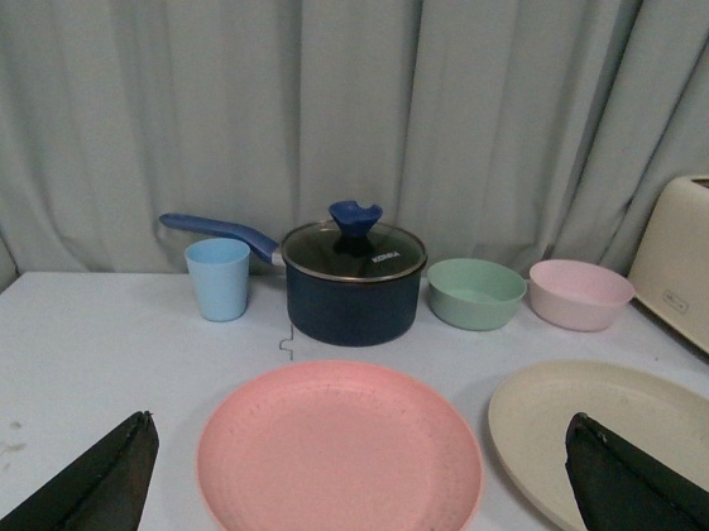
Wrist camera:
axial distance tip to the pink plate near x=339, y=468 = 0.23 meters
